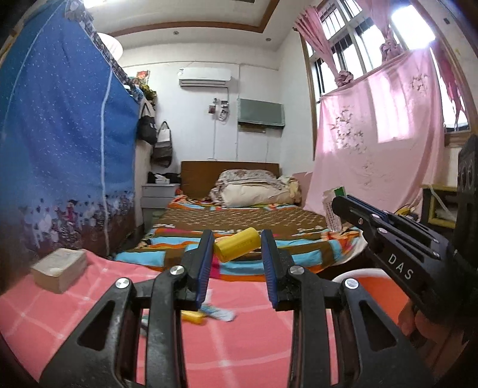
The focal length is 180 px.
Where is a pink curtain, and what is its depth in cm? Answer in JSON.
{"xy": [379, 131], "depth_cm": 97.5}
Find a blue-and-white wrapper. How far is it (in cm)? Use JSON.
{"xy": [218, 312], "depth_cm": 22.1}
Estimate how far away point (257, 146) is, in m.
2.673
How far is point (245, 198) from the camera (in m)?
1.984
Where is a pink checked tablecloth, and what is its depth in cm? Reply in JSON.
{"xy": [239, 336], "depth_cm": 17.6}
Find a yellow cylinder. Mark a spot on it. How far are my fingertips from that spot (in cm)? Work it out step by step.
Where the fingertips would meet: at (235, 238), depth ≈ 13.1 cm
Yellow cylinder: at (238, 244), depth ≈ 11.1 cm
Forward = object depth - fingertip depth = 11.1 - 13.1 = -2.0 cm
Right of the fingertips ≈ 0.2 cm
Down from the fingertips ≈ -0.1 cm
Total distance = √(forward² + right² + down²) = √((-2.0)² + 0.2² + (-0.1)²) = 2.0 cm
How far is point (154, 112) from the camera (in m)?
2.223
